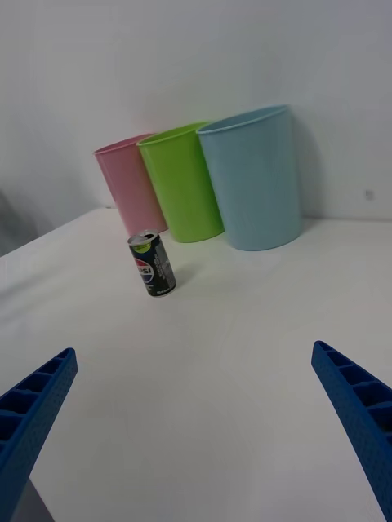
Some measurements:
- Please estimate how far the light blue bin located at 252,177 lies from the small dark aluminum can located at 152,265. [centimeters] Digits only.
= 21.7
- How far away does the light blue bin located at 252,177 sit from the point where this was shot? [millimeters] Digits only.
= 523
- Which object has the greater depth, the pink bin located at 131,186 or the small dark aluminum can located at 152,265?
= pink bin
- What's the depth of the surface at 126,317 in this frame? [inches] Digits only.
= 20.3
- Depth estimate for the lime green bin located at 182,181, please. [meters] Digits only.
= 0.631
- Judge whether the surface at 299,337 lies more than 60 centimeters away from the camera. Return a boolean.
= false
